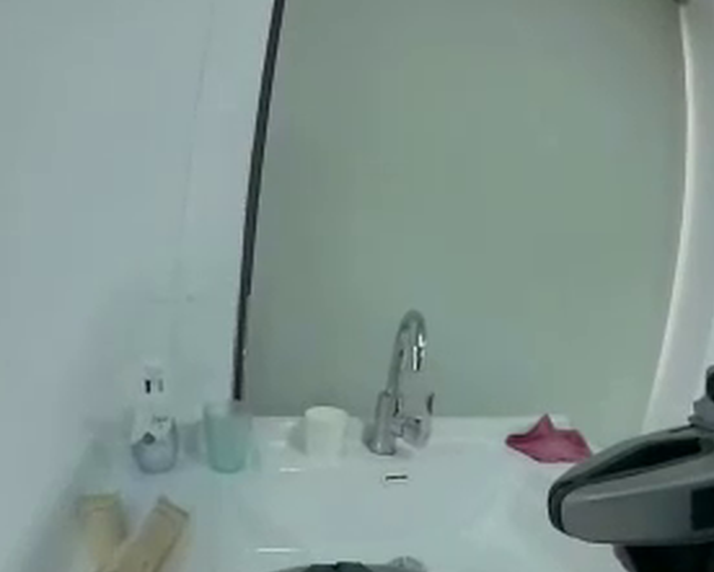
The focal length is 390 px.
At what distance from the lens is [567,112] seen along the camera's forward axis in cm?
107.8

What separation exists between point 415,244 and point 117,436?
0.727 meters

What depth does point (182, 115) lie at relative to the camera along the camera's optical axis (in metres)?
0.580

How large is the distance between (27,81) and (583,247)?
1.362m

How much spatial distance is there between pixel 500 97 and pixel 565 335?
0.695 m

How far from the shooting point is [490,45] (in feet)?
3.206

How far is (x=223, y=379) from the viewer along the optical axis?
61.1cm

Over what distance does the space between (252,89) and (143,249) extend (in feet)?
1.023

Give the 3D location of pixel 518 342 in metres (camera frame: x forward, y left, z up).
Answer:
(1.045, -0.450, -0.147)

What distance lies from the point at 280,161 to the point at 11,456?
755mm

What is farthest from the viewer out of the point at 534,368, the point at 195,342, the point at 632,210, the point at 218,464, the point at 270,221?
the point at 632,210

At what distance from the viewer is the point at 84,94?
20.64 inches

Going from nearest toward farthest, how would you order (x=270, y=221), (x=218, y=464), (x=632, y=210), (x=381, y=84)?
(x=218, y=464) → (x=270, y=221) → (x=381, y=84) → (x=632, y=210)

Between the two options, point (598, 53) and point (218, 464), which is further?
point (598, 53)

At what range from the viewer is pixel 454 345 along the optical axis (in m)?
0.967

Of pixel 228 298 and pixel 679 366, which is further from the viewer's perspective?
pixel 679 366

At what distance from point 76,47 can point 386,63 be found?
2.071ft

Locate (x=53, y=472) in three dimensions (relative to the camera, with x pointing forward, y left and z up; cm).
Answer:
(50.5, 52.2, -29.8)

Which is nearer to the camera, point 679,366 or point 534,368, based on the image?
point 534,368

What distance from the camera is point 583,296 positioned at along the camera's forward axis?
1.134 meters

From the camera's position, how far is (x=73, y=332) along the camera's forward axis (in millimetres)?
527

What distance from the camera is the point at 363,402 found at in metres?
0.882

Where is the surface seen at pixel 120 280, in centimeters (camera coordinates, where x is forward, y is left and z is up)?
(55.4, 36.6, 1.9)
